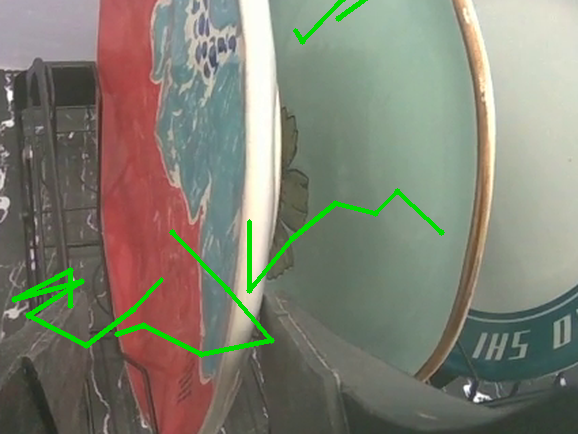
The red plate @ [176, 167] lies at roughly 17.9 centimeters from the camera.
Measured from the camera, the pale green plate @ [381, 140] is 19.8 centimeters away.
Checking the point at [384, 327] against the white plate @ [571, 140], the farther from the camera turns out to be the white plate @ [571, 140].
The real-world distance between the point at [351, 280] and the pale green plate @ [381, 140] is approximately 5.3 centimeters.
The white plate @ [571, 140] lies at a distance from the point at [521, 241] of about 4.4 centimeters.
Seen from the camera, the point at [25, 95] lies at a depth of 57.8 centimeters.
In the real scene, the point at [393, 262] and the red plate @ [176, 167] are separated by 7.6 centimeters, point to point.
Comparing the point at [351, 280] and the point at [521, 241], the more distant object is the point at [521, 241].
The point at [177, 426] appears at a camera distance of 17.4 centimeters.
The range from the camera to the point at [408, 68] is 18.1 centimeters.
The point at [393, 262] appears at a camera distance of 19.7 centimeters.
